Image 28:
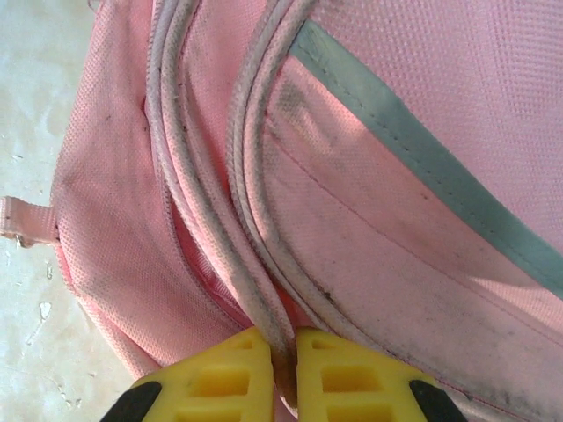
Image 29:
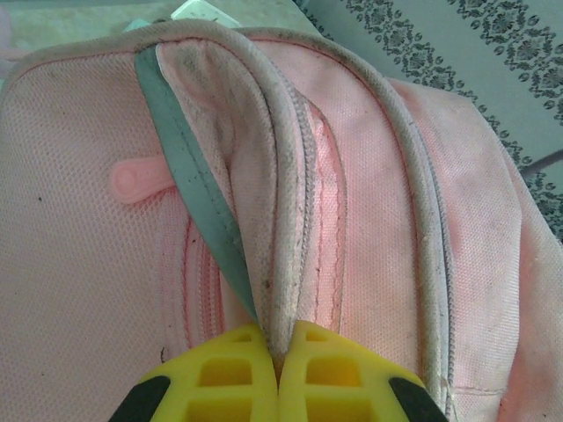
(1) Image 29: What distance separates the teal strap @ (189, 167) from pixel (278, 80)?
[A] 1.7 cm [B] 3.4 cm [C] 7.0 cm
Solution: [B] 3.4 cm
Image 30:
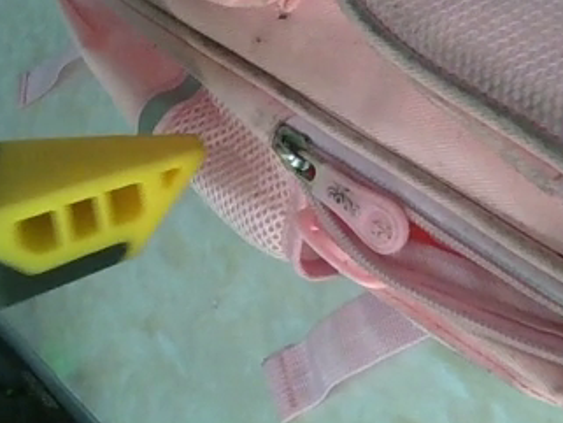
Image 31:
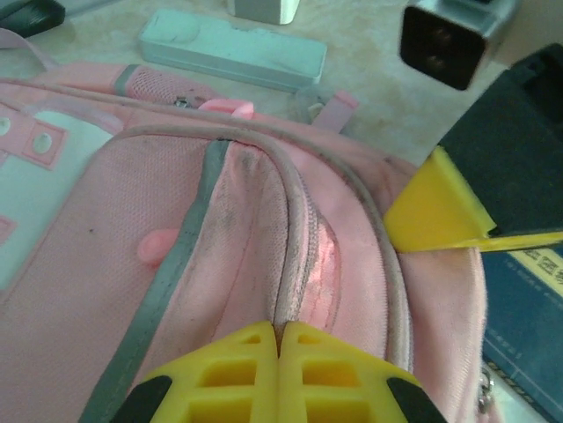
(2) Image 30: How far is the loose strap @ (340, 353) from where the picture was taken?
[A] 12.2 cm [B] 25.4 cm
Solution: [B] 25.4 cm
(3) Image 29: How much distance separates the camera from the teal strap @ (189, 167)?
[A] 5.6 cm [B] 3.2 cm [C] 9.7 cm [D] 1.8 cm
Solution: [C] 9.7 cm
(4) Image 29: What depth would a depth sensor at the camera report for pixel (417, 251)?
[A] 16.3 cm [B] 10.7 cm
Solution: [B] 10.7 cm
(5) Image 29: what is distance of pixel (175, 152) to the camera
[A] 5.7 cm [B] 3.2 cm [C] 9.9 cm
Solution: [C] 9.9 cm
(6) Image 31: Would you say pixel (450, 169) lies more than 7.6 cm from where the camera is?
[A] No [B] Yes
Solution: [B] Yes
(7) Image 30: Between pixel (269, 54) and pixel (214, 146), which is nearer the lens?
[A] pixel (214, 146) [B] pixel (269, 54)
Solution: [B] pixel (269, 54)
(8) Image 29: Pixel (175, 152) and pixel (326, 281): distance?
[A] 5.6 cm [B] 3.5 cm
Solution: [A] 5.6 cm
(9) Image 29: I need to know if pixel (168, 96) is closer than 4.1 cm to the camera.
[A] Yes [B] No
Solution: [B] No
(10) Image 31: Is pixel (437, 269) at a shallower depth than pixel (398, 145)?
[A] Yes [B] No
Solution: [A] Yes
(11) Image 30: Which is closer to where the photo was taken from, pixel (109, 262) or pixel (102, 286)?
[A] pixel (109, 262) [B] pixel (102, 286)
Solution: [A] pixel (109, 262)
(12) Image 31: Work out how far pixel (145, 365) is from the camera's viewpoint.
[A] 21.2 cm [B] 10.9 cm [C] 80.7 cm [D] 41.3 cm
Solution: [B] 10.9 cm
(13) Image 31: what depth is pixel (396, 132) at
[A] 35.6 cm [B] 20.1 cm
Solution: [A] 35.6 cm
